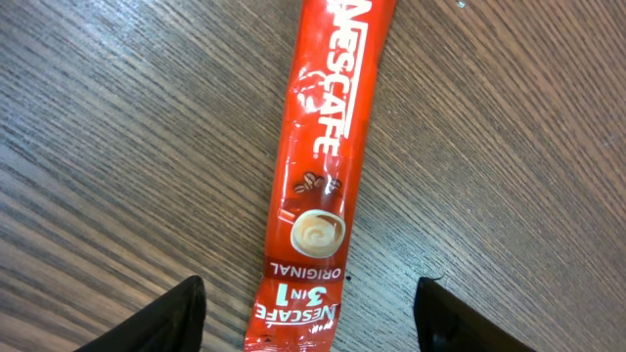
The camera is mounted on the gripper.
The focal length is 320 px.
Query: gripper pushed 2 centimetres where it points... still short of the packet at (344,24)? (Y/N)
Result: Y.
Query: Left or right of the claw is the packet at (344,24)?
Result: Right.
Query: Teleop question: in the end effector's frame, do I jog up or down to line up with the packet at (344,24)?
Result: Up.
